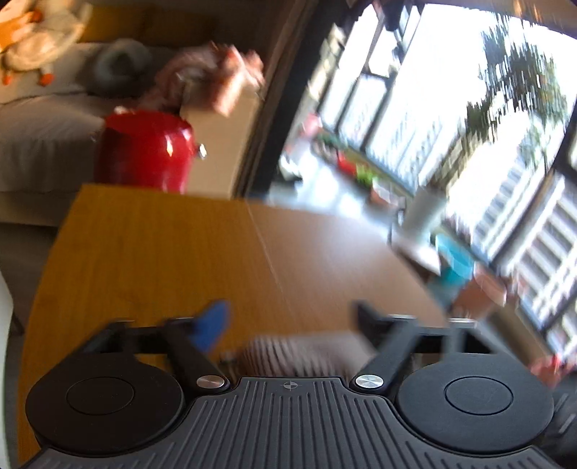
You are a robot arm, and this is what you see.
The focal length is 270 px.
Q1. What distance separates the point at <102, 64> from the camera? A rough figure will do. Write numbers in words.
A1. Three feet

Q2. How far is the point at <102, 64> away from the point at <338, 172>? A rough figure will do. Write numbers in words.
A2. Seven feet

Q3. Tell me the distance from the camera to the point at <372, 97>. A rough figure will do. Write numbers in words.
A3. Nine feet

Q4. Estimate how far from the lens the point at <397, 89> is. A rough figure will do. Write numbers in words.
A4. Eight feet

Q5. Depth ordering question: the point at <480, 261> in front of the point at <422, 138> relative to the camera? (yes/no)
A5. Yes

